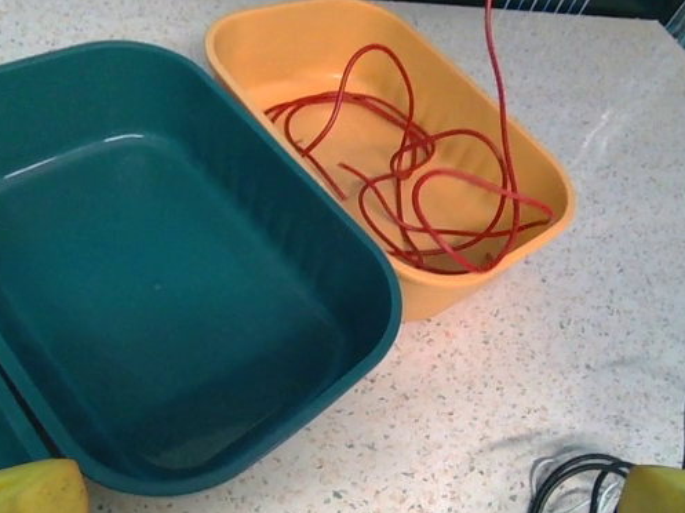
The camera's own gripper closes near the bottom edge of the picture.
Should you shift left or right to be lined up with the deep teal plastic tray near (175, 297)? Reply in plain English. Horizontally, the deep teal plastic tray near (175, 297) is offset from the gripper to the left.
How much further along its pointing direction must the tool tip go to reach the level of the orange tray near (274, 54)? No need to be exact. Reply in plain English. In the pointing direction, the distance still to close between the jaws and the orange tray near (274, 54) is 36 centimeters.
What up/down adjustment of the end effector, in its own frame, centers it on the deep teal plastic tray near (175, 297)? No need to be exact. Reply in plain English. The gripper's vertical error to the deep teal plastic tray near (175, 297), expressed in its own frame, is 6 centimeters down.
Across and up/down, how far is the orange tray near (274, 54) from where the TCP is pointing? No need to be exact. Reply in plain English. For a straight-on approach to the orange tray near (274, 54), shift the end effector 6 centimeters left and 5 centimeters up.
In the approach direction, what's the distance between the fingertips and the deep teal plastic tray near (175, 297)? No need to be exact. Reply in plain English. The forward distance from the fingertips along the gripper's pointing direction to the deep teal plastic tray near (175, 297) is 20 centimeters.
